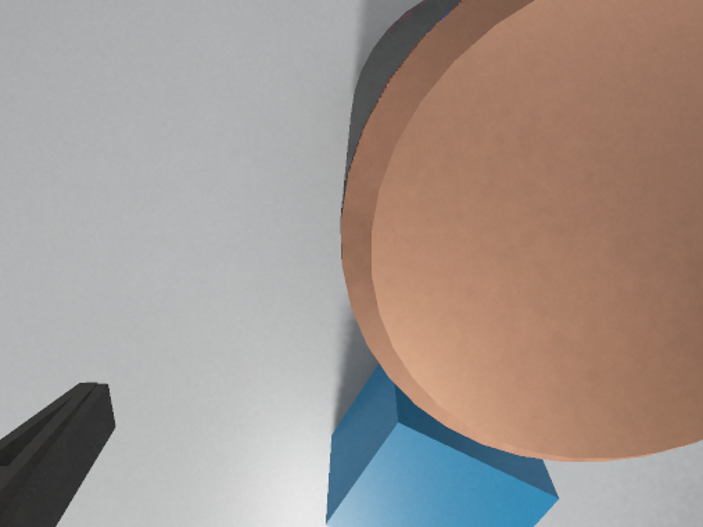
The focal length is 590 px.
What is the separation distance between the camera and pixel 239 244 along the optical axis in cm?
19.4

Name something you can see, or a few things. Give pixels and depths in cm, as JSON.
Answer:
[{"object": "can", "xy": [574, 199], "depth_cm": 7.4}, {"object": "block", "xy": [430, 487], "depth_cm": 17.5}]

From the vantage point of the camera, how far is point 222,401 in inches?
8.54

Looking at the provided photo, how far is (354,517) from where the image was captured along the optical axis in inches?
7.09

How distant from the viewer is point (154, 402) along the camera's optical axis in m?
0.218

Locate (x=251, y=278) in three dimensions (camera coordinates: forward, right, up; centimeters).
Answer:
(19.8, -3.4, -0.5)

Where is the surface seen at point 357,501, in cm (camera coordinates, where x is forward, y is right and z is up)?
(17.8, 0.2, -7.2)

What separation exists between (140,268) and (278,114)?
0.230 feet

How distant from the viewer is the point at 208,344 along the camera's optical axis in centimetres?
20.8

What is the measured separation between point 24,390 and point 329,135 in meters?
0.148

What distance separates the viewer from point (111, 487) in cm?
23.3

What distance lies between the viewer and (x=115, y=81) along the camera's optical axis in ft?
0.575

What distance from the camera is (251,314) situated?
203 millimetres

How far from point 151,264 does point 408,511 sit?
0.114m
